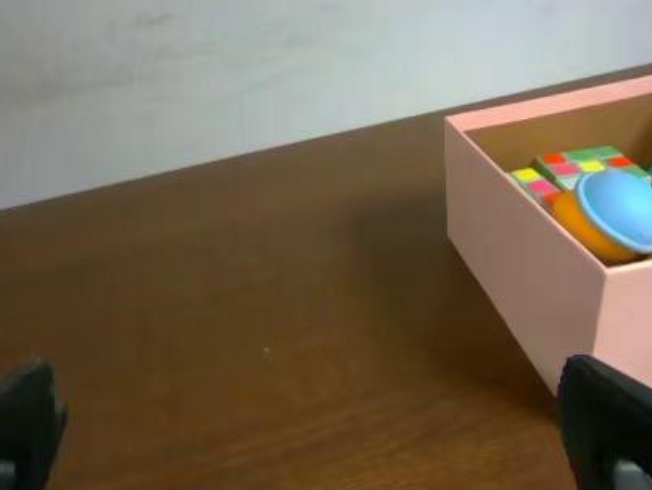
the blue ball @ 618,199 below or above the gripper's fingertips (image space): above
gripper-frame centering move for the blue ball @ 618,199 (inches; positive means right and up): (6.6, -2.0)
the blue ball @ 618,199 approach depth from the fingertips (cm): 18.5
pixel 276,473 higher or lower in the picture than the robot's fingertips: lower
